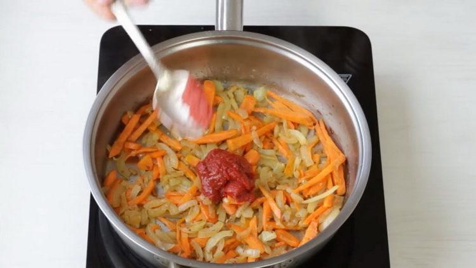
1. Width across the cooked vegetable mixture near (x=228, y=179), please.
9.0 inches
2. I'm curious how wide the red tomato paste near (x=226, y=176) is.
1.9 inches
